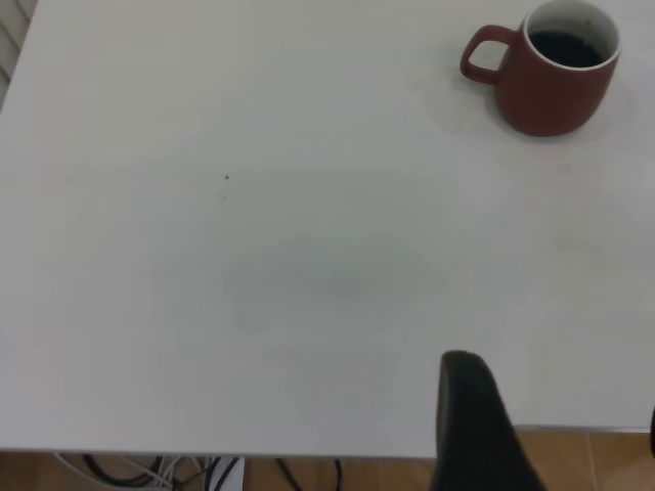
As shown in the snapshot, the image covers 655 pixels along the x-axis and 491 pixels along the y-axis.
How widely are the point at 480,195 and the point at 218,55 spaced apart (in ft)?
0.902

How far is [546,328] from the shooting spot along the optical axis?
18.82 inches

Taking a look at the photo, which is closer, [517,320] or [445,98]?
[517,320]

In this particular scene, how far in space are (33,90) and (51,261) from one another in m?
0.175

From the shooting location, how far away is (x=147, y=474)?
114.4cm

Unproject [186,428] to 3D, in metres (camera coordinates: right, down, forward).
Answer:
(-0.105, 0.125, 0.448)

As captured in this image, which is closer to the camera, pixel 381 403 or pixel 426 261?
pixel 381 403

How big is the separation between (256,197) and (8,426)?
24.9 centimetres

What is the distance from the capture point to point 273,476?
1.155 meters

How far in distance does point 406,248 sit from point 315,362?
0.119 meters

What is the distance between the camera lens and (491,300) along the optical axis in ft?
1.600

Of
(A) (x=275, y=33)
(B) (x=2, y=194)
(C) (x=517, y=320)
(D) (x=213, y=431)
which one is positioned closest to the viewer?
(D) (x=213, y=431)

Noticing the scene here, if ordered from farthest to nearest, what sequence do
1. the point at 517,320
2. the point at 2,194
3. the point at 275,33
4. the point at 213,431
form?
the point at 275,33
the point at 2,194
the point at 517,320
the point at 213,431

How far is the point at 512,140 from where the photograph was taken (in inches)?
21.64

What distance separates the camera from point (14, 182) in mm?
531

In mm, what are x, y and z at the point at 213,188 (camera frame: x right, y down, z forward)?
(-102, -54, 529)

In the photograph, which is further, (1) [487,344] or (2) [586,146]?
(2) [586,146]

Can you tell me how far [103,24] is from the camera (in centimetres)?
60.4

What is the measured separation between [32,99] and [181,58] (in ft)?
0.449

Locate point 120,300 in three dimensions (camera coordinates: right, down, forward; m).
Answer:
(-0.166, 0.037, 0.488)

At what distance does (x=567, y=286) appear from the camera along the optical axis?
0.493 metres

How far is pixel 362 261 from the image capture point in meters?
0.501

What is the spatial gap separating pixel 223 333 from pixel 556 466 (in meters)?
0.992
